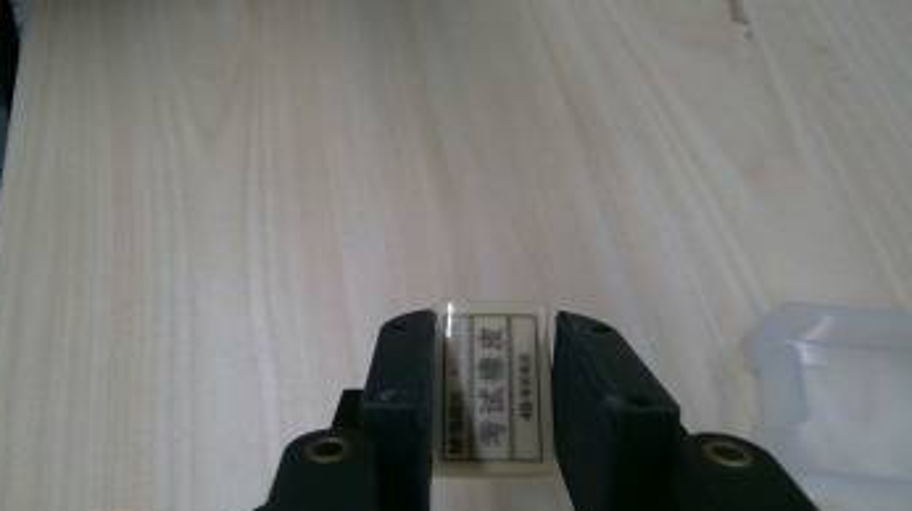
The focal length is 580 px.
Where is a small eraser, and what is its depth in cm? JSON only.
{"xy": [494, 409], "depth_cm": 9.5}
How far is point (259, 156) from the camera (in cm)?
18.8
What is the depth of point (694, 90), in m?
0.20
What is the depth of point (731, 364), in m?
0.16
